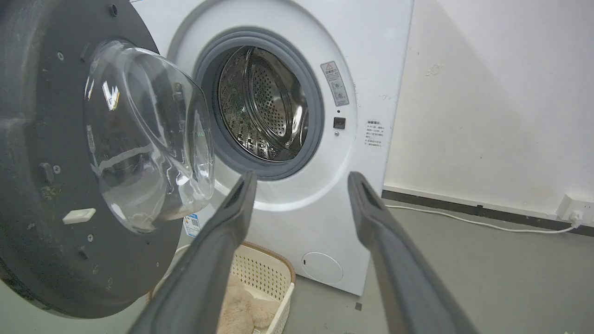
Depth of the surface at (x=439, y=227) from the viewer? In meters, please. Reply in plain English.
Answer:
The estimated depth of the surface at (x=439, y=227) from the camera is 0.880 meters.
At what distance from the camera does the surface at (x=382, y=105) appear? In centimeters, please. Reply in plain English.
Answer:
In camera coordinates, the surface at (x=382, y=105) has a depth of 38.6 centimeters.
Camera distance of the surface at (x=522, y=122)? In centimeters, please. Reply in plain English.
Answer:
In camera coordinates, the surface at (x=522, y=122) has a depth of 74.3 centimeters.
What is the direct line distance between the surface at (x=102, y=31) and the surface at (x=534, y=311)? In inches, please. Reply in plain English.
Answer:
Measured in 3D, the distance from the surface at (x=102, y=31) to the surface at (x=534, y=311) is 42.1 inches.
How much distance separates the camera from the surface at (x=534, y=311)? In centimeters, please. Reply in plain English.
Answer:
The surface at (x=534, y=311) has a depth from the camera of 56.6 centimeters.
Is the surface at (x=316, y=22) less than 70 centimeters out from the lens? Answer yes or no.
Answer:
yes
